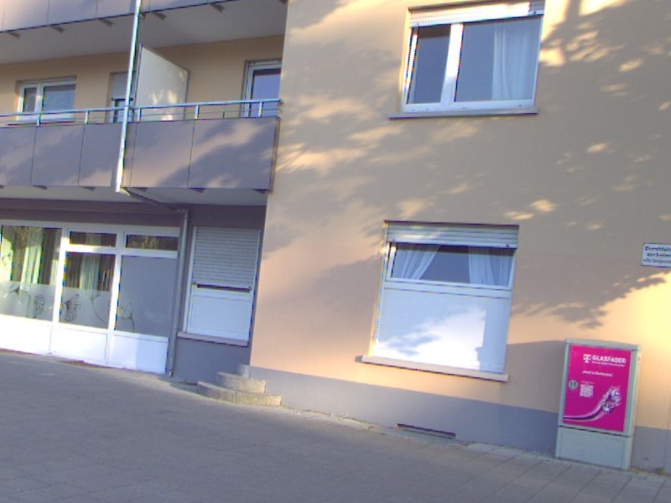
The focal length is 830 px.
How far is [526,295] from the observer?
10.5 metres

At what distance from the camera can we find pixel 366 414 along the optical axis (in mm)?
11202

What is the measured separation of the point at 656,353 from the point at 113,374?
8295 millimetres

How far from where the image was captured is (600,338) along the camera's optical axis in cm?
1013

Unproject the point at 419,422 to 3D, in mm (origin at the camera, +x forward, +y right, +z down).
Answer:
(10871, 1064, 2139)

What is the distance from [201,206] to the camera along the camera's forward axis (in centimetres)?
1442

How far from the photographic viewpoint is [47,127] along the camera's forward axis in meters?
16.3

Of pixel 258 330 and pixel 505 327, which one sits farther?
pixel 258 330

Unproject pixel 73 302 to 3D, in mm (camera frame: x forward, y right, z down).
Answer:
(15894, -5213, 944)

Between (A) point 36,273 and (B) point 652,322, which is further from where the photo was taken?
(A) point 36,273

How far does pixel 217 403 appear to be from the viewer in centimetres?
1128

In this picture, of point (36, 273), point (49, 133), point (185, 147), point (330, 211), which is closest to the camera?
point (330, 211)

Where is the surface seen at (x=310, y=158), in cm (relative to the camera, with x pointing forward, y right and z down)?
(1203, -39, -125)

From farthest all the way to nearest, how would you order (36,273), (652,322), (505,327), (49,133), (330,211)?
(36,273) → (49,133) → (330,211) → (505,327) → (652,322)

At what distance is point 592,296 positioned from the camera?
33.6ft

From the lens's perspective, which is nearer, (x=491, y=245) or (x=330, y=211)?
(x=491, y=245)

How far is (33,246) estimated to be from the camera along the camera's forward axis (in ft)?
55.7

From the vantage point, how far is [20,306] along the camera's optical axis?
16.4 meters

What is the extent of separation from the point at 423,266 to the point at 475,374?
163cm

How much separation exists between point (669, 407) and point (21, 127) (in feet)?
42.4

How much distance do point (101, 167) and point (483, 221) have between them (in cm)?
634

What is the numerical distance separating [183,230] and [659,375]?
318 inches

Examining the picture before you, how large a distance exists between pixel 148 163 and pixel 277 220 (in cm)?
254
